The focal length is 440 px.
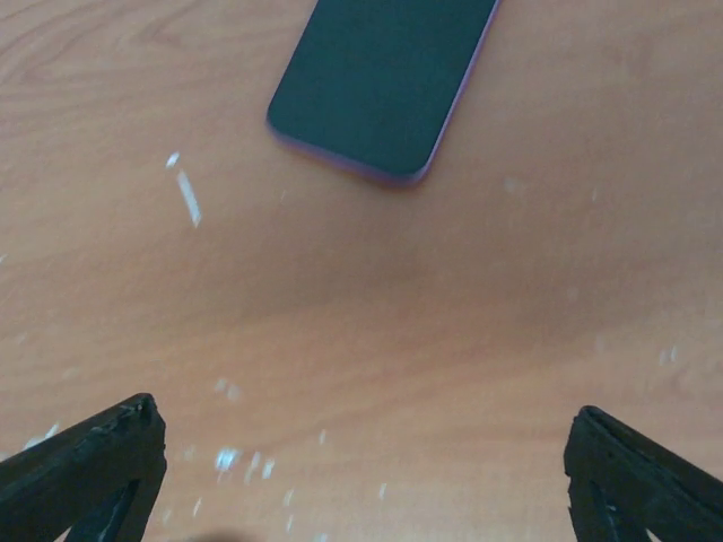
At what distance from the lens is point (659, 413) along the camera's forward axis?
153 mm

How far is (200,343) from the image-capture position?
0.176 m

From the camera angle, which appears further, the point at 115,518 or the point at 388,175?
the point at 388,175

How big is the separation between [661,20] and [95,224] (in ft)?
0.814

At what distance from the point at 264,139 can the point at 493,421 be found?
143mm

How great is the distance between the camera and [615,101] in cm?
17.2

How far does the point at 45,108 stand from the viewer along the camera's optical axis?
20.0cm

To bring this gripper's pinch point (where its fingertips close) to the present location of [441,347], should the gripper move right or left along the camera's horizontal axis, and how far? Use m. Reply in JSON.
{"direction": "right", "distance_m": 0.028}

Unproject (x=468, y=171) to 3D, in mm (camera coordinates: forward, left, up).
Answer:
(174, -42, 39)

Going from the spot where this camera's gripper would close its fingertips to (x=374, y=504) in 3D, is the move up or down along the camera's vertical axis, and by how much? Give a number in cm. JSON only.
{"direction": "down", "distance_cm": 5.3}

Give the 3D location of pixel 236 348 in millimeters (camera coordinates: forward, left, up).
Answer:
(174, 49, -31)

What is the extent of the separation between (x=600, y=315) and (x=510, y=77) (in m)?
0.100

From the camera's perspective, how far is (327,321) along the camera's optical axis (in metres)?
0.171

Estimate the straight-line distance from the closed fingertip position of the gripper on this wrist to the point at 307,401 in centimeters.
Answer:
7.7

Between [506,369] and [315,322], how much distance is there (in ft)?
0.241

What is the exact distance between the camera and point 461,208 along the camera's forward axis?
0.565 ft

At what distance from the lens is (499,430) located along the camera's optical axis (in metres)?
0.159

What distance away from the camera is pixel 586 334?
0.525 feet

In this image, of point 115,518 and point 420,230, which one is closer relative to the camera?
point 115,518

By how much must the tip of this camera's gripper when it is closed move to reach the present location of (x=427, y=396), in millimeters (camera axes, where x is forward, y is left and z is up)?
(67, -23, -15)

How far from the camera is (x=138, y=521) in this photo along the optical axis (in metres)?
0.088

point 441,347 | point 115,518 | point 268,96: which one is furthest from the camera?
point 268,96

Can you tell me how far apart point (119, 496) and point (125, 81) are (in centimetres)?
18.3

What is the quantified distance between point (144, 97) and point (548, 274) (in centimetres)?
18.7

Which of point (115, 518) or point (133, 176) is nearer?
point (115, 518)

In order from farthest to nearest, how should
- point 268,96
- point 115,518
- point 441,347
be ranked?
point 268,96 → point 441,347 → point 115,518

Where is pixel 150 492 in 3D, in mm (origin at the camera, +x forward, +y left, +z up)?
(93, 45, -48)
